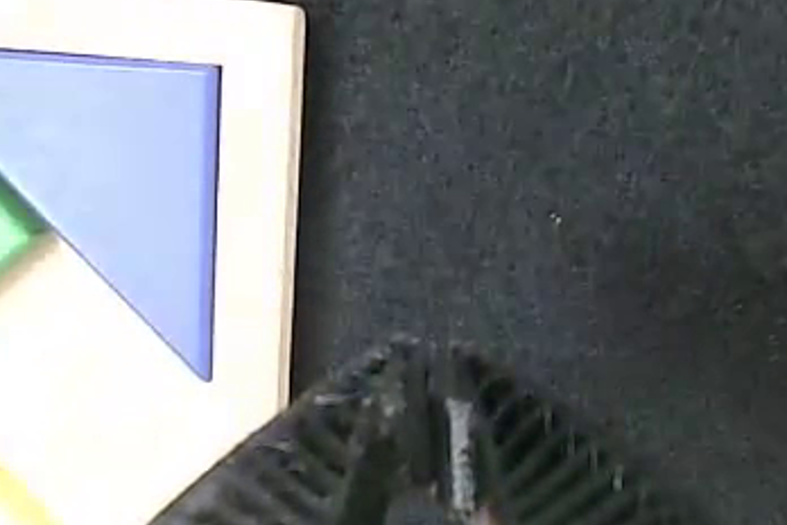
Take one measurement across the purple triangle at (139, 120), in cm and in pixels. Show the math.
Actual span ≈ 3.2 cm
Opposite edges: (41, 218), (197, 64)
Span in the image = √((197 - 41)² + (218 - 64)²) = 219 px
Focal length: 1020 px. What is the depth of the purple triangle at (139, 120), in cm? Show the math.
Depth = focal length · actual span / span in the image = 1020 · 3.2 / 219 = 14.9 cm
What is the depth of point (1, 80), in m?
0.146
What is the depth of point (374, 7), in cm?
15.5
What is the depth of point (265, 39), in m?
0.145
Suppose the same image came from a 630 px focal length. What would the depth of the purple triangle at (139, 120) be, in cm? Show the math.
Depth = focal length · actual span / span in the image = 630 · 3.2 / 219 = 9.2 cm
